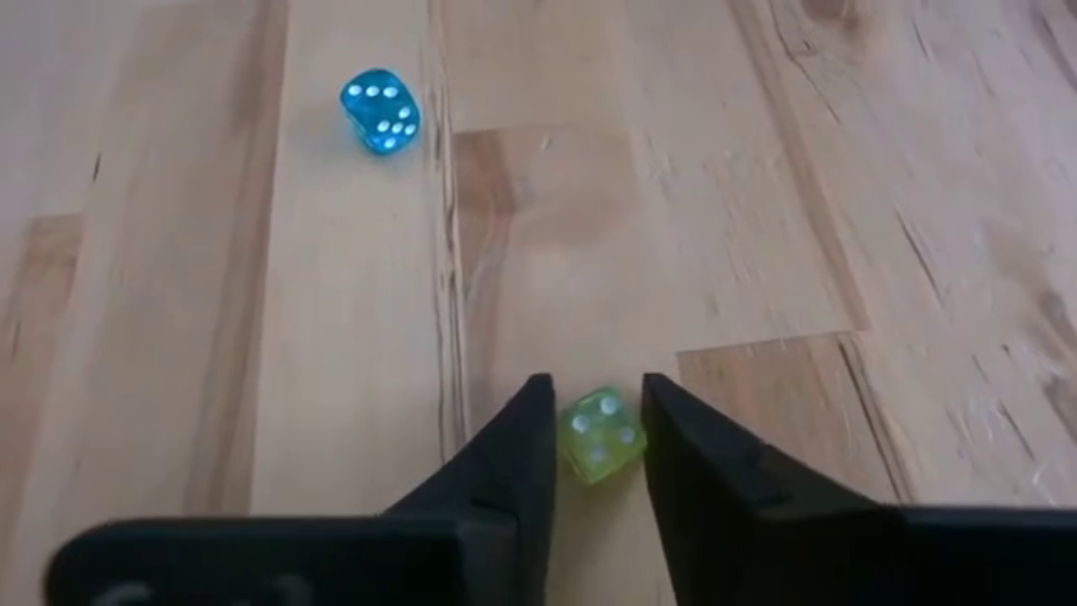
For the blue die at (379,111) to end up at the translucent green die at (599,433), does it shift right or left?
right
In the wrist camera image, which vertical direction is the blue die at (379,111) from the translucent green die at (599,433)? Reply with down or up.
up
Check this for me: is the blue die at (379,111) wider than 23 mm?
nope
